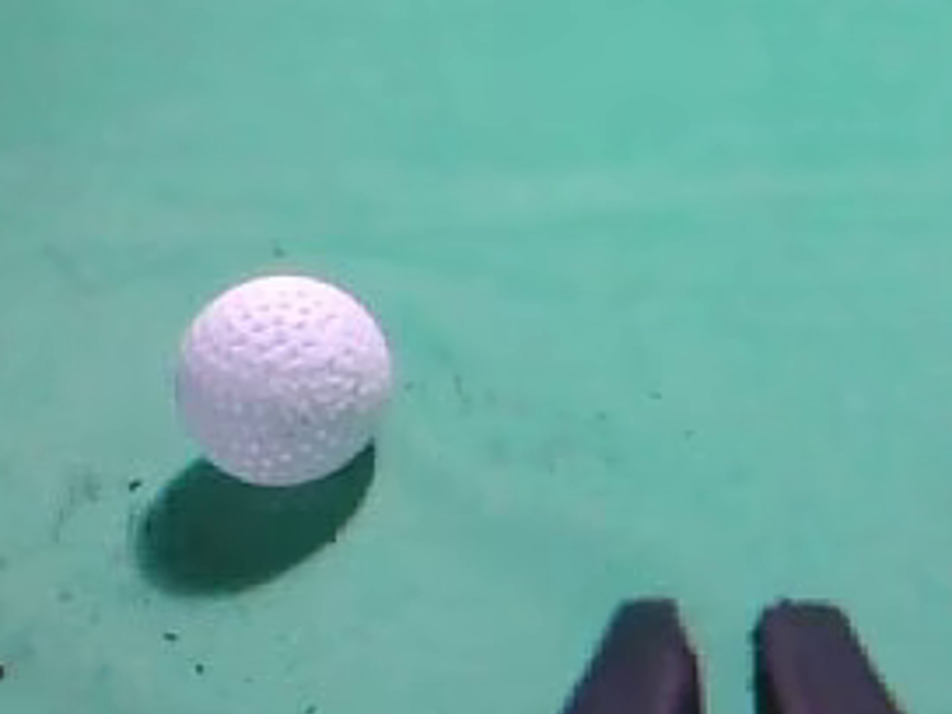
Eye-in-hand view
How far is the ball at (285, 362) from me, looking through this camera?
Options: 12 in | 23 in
12 in
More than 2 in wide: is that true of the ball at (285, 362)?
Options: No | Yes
No
